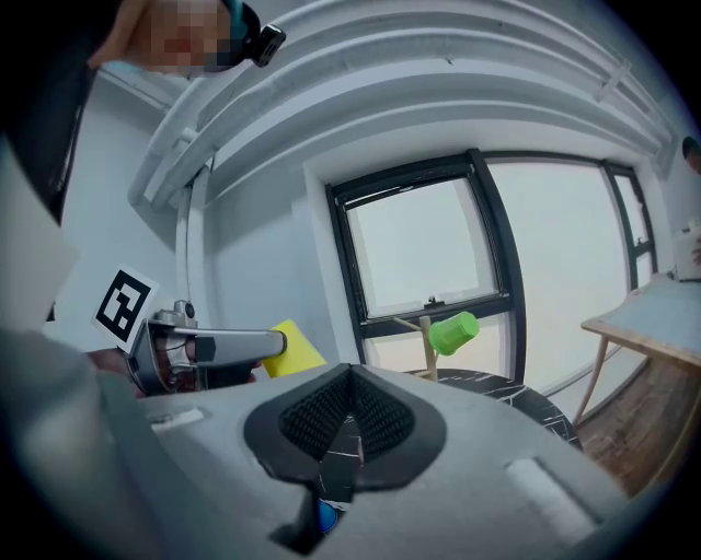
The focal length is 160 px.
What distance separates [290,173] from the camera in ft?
2.30

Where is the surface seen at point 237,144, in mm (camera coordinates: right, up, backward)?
(-659, 794, -672)

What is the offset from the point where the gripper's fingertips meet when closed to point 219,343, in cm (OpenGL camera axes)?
(-10.1, 0.2, -0.4)

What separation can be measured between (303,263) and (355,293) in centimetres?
35.6

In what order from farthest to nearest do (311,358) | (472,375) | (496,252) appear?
(496,252) > (472,375) > (311,358)

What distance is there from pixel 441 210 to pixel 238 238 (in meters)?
1.19

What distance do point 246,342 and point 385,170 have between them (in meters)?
1.08

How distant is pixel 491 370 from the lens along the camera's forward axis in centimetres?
76.7

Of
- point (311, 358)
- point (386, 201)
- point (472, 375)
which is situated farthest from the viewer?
point (386, 201)

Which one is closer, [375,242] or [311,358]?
[311,358]

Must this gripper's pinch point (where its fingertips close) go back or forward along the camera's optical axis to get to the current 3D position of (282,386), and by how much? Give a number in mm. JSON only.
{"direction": "back", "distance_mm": 32}

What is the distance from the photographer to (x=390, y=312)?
3.132ft

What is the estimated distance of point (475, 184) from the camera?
0.72 meters

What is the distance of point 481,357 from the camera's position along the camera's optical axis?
787 mm

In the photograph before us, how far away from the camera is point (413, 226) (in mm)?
901

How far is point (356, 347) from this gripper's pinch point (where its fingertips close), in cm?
84.8

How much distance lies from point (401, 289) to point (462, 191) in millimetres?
707

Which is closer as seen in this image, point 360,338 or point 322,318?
point 322,318

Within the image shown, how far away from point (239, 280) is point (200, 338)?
2.858ft

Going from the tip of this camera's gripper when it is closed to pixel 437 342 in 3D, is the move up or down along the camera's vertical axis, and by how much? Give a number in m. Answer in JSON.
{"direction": "down", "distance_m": 0.062}

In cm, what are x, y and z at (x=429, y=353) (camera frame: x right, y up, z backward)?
(16.7, -15.3, -31.6)

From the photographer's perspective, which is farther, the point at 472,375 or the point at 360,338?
the point at 360,338

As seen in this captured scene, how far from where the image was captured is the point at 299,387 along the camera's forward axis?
0.248 feet

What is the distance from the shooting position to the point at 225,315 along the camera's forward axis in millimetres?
861

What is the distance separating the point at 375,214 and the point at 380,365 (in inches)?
36.72

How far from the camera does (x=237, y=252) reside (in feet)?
2.68

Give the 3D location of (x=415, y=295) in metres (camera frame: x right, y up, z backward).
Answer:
(0.372, -0.080, -0.918)
